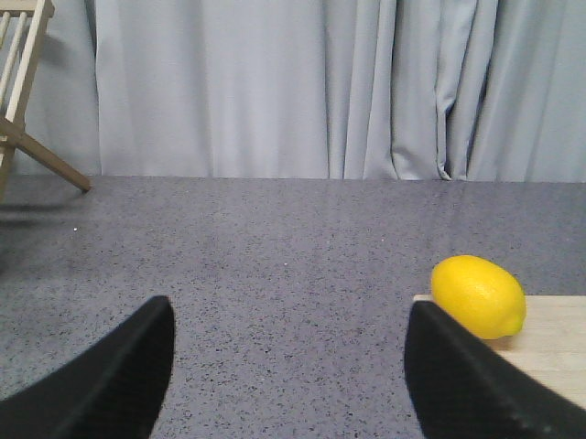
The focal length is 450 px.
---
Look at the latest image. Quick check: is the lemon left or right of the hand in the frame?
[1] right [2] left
[1]

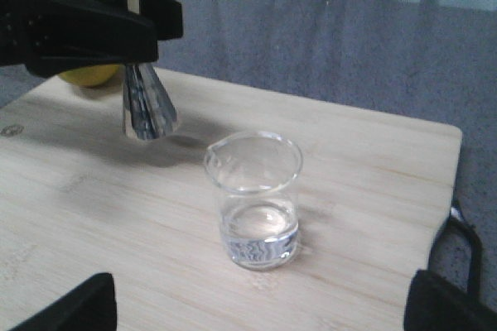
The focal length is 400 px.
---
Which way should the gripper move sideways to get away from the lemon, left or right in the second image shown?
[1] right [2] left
[1]

